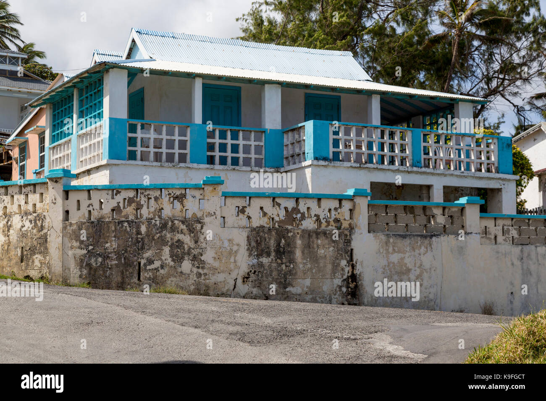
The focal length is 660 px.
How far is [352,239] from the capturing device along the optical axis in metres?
13.1

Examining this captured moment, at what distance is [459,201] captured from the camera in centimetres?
1439

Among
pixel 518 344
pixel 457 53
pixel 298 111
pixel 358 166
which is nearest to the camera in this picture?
pixel 518 344

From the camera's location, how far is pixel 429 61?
109 feet

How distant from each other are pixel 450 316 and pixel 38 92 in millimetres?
28354

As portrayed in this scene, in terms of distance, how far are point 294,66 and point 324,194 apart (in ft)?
25.6

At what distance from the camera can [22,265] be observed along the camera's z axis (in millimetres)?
13039

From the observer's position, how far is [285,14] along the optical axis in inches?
1372

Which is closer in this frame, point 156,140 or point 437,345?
point 437,345

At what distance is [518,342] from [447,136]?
13.0m

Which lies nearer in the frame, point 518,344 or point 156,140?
point 518,344

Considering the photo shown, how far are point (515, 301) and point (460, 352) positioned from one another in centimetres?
710

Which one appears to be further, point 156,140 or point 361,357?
point 156,140

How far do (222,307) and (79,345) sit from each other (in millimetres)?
2870

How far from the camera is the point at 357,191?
13.3 m

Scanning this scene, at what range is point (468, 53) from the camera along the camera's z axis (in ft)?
111

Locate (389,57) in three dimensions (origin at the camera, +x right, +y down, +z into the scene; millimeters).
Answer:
(5820, -7116, 33000)

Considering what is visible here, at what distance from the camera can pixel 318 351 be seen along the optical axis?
8039 mm

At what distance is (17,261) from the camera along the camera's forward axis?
43.1 feet

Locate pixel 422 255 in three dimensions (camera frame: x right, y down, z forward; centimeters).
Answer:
(307, 113, 1362)

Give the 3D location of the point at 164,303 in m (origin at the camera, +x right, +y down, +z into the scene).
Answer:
(-1.72, 1.63, 10.48)

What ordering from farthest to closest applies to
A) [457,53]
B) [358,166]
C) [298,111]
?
1. [457,53]
2. [298,111]
3. [358,166]

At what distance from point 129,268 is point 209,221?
5.53 feet
